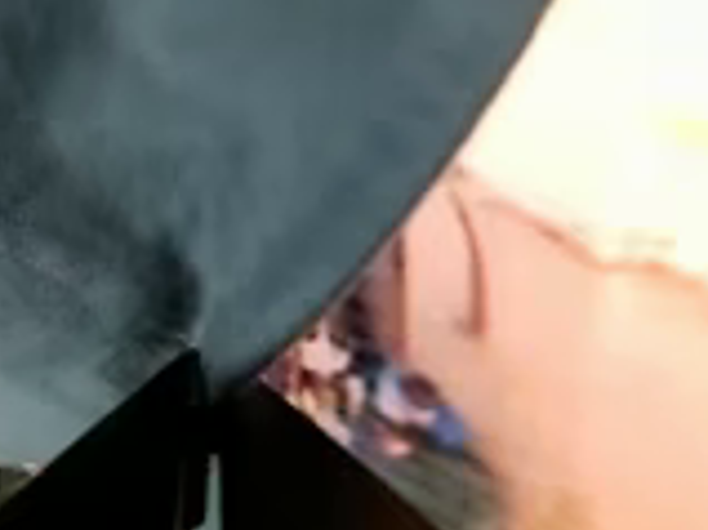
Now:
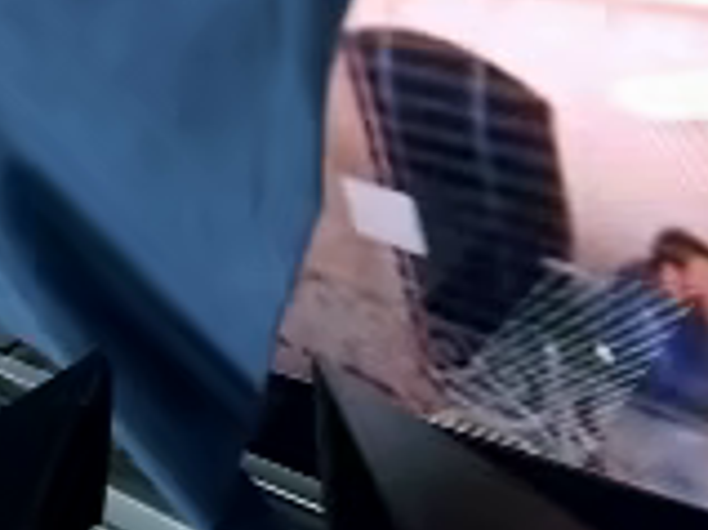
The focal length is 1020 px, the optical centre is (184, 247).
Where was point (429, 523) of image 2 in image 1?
on the gripper
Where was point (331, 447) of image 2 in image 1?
on the gripper
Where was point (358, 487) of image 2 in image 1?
on the gripper
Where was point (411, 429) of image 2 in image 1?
on the gripper
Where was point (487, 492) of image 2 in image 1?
on the gripper
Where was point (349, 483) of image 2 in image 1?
on the gripper
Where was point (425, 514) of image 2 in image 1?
on the gripper
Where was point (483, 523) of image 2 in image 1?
on the gripper
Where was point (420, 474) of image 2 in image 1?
on the gripper
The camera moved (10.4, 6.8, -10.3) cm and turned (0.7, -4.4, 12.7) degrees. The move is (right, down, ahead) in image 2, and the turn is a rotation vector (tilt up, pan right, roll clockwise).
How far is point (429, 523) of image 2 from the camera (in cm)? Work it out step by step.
Same point in image 1: it moves with the camera, so can't triangulate
Estimated depth ~ 13.2 cm
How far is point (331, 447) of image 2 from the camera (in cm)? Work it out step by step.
Same point in image 1: it moves with the camera, so can't triangulate
Estimated depth ~ 17.9 cm
